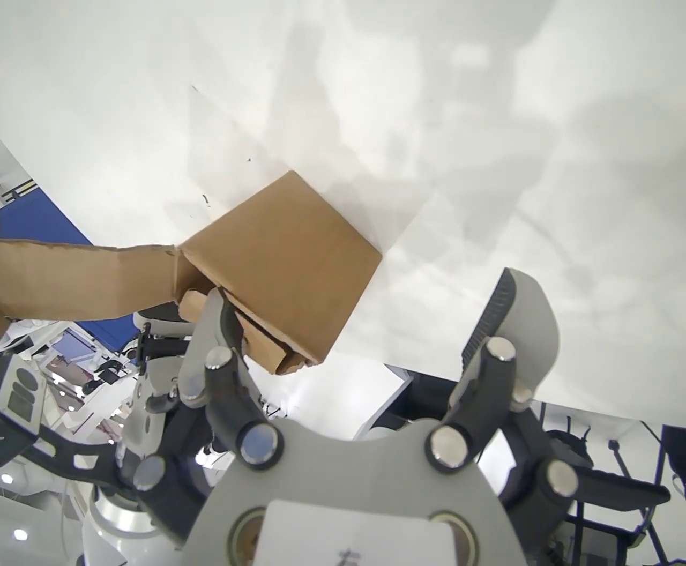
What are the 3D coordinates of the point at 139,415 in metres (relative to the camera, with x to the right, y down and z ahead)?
(-0.147, 0.097, 0.165)

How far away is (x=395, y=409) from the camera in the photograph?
0.676 m

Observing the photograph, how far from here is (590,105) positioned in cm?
8.0

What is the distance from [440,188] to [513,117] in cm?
3.8

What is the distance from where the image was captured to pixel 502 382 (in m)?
0.068

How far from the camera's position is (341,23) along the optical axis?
0.306 ft

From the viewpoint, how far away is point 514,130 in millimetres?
94

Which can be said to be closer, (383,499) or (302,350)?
(383,499)

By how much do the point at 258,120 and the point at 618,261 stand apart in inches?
7.35

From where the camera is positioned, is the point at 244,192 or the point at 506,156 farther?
the point at 244,192

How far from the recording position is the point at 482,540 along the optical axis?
45 millimetres

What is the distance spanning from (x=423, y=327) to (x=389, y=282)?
4.9 centimetres

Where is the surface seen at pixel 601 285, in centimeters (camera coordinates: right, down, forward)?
(11.8, 0.6, 12.0)

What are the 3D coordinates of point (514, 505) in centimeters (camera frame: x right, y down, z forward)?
(3.9, 5.6, 6.0)

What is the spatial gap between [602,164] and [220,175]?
0.208 m

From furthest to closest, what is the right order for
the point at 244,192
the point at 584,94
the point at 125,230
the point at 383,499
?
1. the point at 125,230
2. the point at 244,192
3. the point at 584,94
4. the point at 383,499

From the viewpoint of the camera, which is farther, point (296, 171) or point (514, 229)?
point (296, 171)

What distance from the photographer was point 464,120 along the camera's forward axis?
0.325ft

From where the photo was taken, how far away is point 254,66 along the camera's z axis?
0.384ft

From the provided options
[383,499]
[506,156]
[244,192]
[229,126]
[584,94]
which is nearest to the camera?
[383,499]

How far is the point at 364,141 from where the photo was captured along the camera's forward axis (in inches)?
4.74
